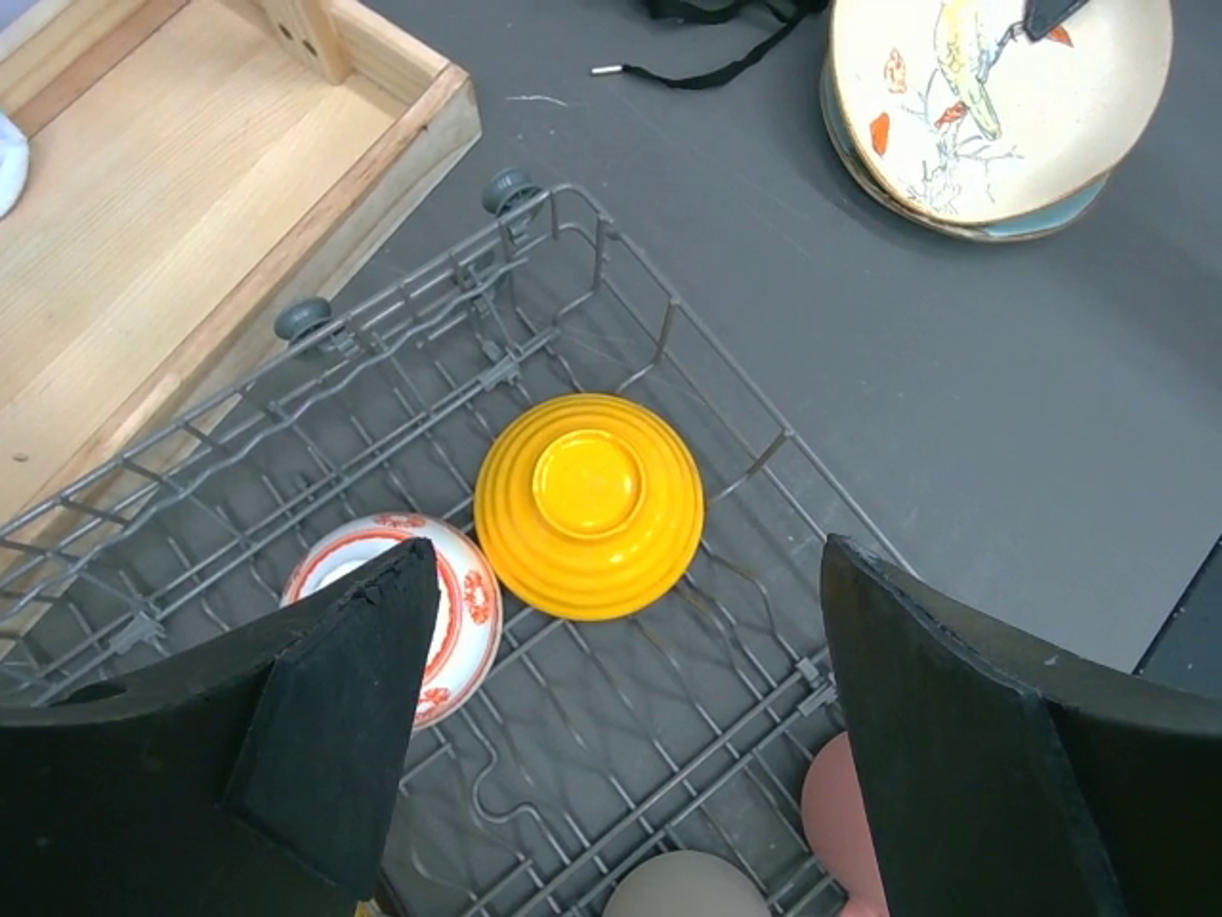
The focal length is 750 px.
The width of the yellow plate at pixel 587,488 is 121 millimeters.
The estimated depth of the yellow plate at pixel 587,488 from the camera is 369 millimeters.
For the cream bird-painted plate at pixel 982,123 versus the red-white bowl, closer to the camera is the red-white bowl.
